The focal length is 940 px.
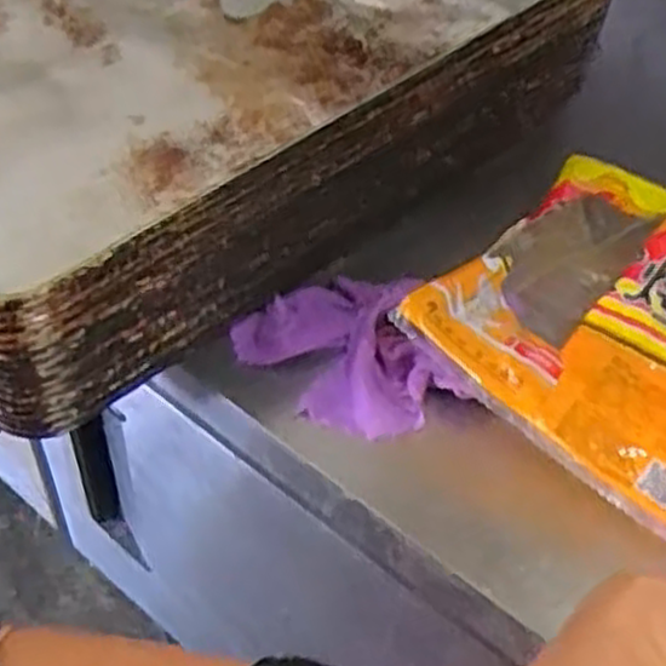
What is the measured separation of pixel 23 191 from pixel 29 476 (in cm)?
74.4

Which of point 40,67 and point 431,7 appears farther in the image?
point 431,7

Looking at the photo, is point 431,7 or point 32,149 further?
point 431,7

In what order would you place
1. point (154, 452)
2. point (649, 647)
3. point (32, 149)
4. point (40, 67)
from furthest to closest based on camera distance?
point (154, 452) > point (40, 67) > point (32, 149) > point (649, 647)

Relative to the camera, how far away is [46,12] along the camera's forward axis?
0.712 metres

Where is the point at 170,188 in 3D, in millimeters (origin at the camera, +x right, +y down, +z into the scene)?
(-107, -94, 609)

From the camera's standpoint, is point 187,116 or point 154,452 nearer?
point 187,116

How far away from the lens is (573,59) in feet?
2.678

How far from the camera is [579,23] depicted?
30.91 inches

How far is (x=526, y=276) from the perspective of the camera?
0.719 m

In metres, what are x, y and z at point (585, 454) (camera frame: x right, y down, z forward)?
(0.155, 0.075, 0.594)

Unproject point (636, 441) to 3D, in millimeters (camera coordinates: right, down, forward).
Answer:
(185, 67, 592)

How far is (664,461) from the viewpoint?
58.5cm

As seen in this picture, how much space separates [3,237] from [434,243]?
15.45 inches

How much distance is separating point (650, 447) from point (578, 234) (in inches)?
9.09

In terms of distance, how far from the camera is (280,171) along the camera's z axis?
1.951 ft

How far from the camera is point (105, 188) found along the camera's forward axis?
1.964ft

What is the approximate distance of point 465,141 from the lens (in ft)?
2.515

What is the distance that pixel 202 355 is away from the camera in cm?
68.8

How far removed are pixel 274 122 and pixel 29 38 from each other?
199 millimetres

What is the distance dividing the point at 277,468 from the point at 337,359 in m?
0.089

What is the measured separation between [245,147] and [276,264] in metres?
0.089

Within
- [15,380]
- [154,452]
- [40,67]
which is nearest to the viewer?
[15,380]
